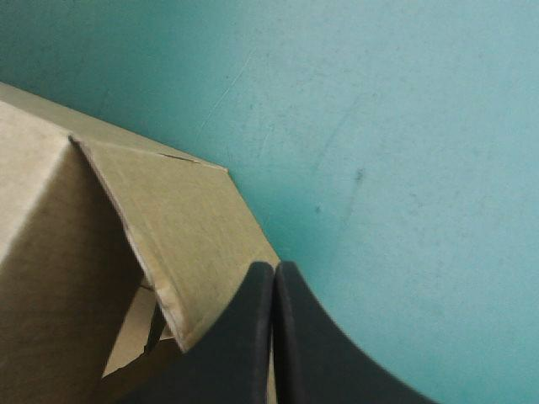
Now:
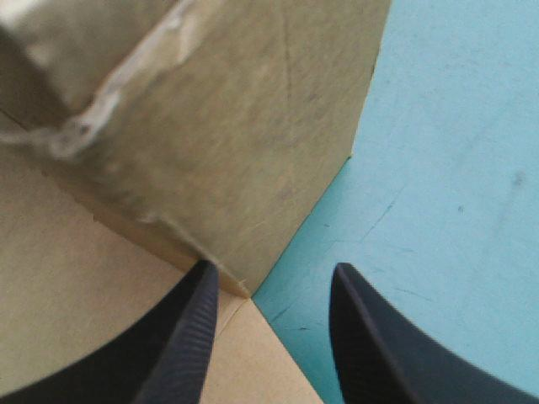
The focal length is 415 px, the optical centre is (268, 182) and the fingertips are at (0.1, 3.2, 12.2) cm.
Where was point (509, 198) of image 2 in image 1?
[353, 192]
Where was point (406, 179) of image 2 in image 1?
[276, 194]
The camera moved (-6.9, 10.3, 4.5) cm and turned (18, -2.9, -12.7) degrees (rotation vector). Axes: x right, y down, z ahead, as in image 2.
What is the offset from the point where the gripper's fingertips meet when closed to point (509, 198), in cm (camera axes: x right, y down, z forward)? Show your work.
Same point in image 1: (353, 192)
Lens distortion: small
Corrected for the turn = (353, 192) rotated by (-18, 2.9, 12.7) degrees = (362, 351)
Shift in y = 351 - 198 = 153 px
Pixels from centre = 351 - 182 = 169 px
Depth = (focal length * move down - pixels from centre * move ahead) / shift = (415 * 10.3 - 169 * 4.5) / 153 = (4274.5 - 760.5) / 153 = 3514 / 153 = 23.0 cm
Right of the camera ≈ 13.2 cm
Down from the camera ≈ 0.9 cm
From the fingertips = (right, down, depth) - fingertips = (13.2, 0.9, 23.0) - (0.1, 3.2, 12.2) = (13.1, -2.3, 10.8) cm
Between the fingers? no
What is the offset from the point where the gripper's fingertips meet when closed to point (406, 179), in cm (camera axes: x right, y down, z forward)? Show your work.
Same point in image 1: (276, 194)
Lens distortion: small
Corrected for the turn = (276, 194) rotated by (-18, 2.9, 12.7) degrees = (280, 333)
Shift in y = 333 - 179 = 154 px
Pixels from centre = 333 - 182 = 151 px
Depth = (focal length * move down - pixels from centre * move ahead) / shift = (415 * 10.3 - 151 * 4.5) / 154 = (4274.5 - 679.5) / 154 = 3595 / 154 = 23.3 cm
Right of the camera = (x - centre x) * depth / focal length = (406 - 268) * 23.3 / 415 = 7.7 cm
Down from the camera = (y - centre y) * depth / focal length = (179 - 182) * 23.3 / 415 = -0.2 cm
From the fingertips = (right, down, depth) - fingertips = (7.7, -0.2, 23.3) - (0.1, 3.2, 12.2) = (7.6, -3.4, 11.1) cm
Between the fingers? no
